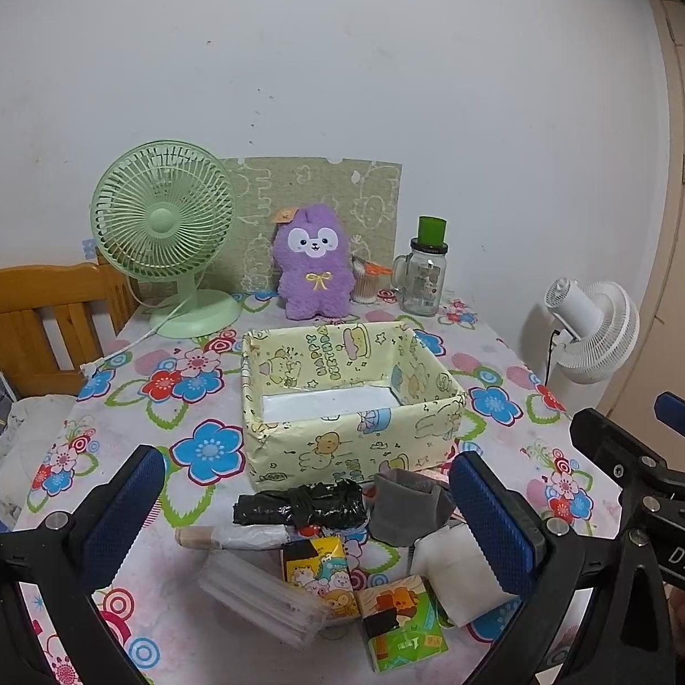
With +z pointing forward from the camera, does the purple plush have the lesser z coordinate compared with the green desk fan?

No

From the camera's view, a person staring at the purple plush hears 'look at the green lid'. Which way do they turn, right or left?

Right

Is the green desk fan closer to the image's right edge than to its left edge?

No

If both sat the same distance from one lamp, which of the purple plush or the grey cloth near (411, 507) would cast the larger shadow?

The purple plush

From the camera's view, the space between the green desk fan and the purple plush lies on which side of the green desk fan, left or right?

Right

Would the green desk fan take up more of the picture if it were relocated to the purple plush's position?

No

